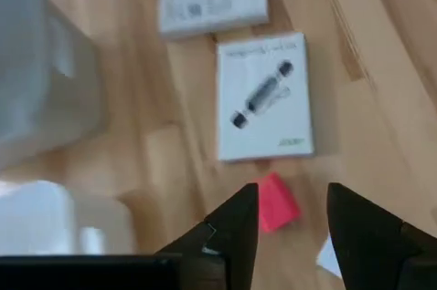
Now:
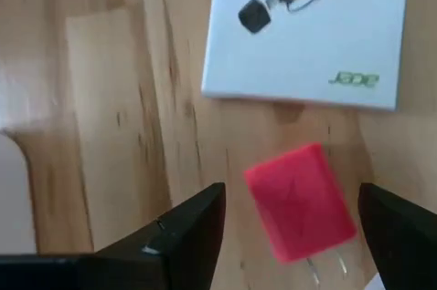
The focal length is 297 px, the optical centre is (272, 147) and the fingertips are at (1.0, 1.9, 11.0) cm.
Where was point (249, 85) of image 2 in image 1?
[241, 153]
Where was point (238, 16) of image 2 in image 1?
[230, 121]
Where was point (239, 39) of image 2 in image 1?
[234, 132]
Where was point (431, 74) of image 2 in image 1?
[332, 133]
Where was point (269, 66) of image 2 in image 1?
[249, 142]
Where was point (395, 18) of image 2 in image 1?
[305, 110]
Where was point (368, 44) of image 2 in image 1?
[295, 124]
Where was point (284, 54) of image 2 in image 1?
[256, 135]
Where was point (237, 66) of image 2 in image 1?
[234, 145]
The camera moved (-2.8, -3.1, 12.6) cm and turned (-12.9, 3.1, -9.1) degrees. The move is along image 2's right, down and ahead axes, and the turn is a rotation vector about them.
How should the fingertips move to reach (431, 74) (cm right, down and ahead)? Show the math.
Match in image 1: (332, 133)
Lens distortion: small
Corrected for the turn = (332, 133) rotated by (12.9, -3.1, 9.1) degrees = (324, 74)
Disparity in x = 324 - 431 = -107 px
Pixels from centre = 324 - 272 = 52 px
Depth = (focal length × move right - pixels from centre × move ahead) / disparity = (297 × (-2.8) - 52 × 12.6) / (-107) = (-831.6 - 655.2) / (-107) = -1486.8 / (-107) = 13.9 cm
Right of the camera ≈ 7.6 cm
Down from the camera ≈ -3.5 cm
From the fingertips = (right, down, depth) - fingertips = (7.6, -3.5, 13.9) - (1.0, 1.9, 11.0) = (6.6, -5.4, 2.9) cm
If I closed now, would that point be between the fingertips? no
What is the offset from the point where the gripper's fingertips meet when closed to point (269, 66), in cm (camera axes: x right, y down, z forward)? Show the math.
Match in image 1: (249, 142)
Lens distortion: small
Corrected for the turn = (249, 142) rotated by (12.9, -3.1, 9.1) degrees = (238, 69)
Disparity in x = 238 - 269 = -31 px
Pixels from centre = 238 - 272 = -34 px
Depth = (focal length × move right - pixels from centre × move ahead) / disparity = (297 × (-2.8) - (-34) × 12.6) / (-31) = (-831.6 - (-428.4)) / (-31) = -403.2 / (-31) = 13.0 cm
Right of the camera = (x - centre x) × depth / focal length = (269 - 272) × 13.0 / 297 = -0.1 cm
Down from the camera = (y - centre y) × depth / focal length = (66 - 147) × 13.0 / 297 = -3.5 cm
From the fingertips = (right, down, depth) - fingertips = (-0.1, -3.5, 13.0) - (1.0, 1.9, 11.0) = (-1.1, -5.4, 2.0) cm
If I closed now, would that point be between the fingertips? no
